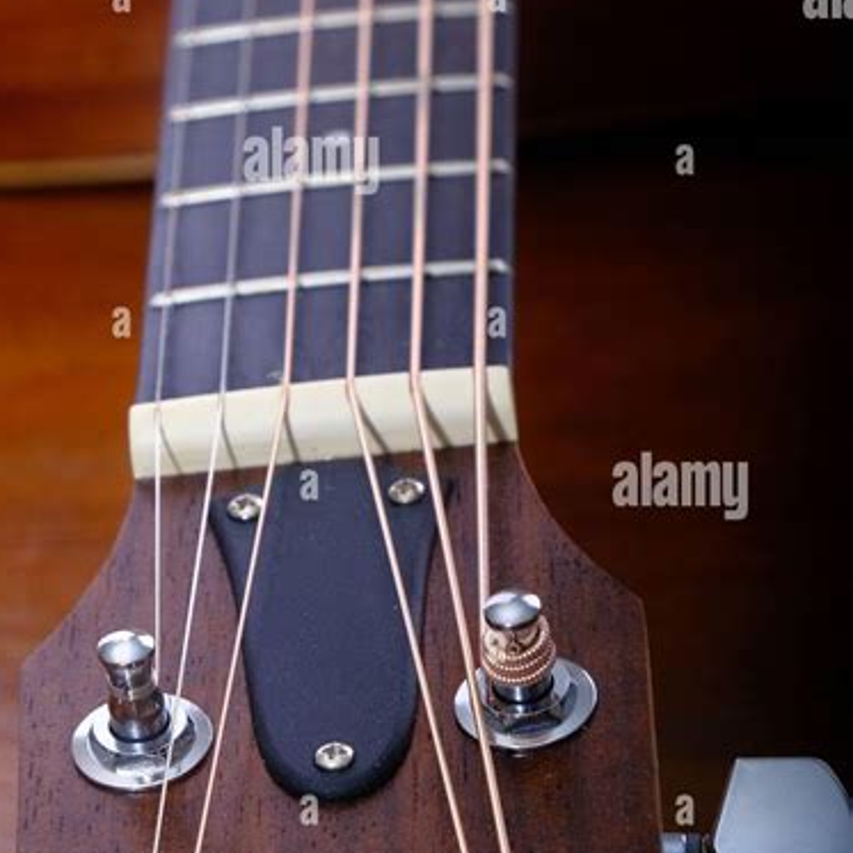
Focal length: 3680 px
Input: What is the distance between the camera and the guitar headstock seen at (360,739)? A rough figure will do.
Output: 0.41 m.
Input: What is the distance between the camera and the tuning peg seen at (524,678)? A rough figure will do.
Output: 0.41 m.
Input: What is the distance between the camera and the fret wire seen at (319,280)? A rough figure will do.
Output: 0.49 m.
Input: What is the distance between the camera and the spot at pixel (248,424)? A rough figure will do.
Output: 0.46 m.
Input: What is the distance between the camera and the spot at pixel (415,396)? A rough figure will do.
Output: 0.46 m.
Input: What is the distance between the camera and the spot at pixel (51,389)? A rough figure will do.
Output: 0.55 m.
